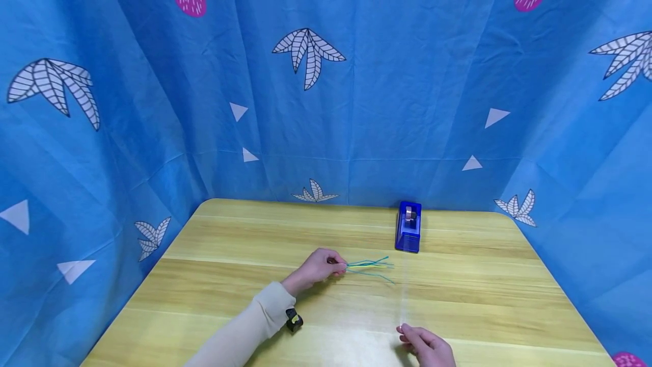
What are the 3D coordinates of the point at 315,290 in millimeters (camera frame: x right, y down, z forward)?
(-21, 282, 585)

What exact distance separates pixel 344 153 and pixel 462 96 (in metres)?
0.30

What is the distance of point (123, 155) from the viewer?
1.861 ft

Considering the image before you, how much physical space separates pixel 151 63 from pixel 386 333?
0.83 m

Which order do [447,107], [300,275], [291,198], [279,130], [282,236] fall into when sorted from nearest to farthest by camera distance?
[300,275]
[447,107]
[279,130]
[282,236]
[291,198]

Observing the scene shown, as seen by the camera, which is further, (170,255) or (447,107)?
(170,255)

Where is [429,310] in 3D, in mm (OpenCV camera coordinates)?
(231, 310, 541)

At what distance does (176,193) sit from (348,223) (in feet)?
1.73

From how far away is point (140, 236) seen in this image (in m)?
0.63

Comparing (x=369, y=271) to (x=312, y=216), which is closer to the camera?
(x=369, y=271)

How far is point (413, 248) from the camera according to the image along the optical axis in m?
0.64

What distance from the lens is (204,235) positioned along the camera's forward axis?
0.73 m

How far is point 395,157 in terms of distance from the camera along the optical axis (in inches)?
25.84

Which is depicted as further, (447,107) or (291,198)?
(291,198)

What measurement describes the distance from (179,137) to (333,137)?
0.44m

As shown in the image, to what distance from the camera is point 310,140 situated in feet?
2.10

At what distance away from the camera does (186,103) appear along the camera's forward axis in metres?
0.64

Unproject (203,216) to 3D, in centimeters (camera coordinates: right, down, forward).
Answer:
(-38.4, 11.6, 79.2)

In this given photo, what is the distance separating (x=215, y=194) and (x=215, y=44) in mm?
507

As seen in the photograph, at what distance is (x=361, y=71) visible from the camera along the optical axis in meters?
0.52

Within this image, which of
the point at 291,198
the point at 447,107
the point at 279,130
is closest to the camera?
the point at 447,107

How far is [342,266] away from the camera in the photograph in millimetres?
585

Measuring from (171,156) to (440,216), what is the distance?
0.83 metres
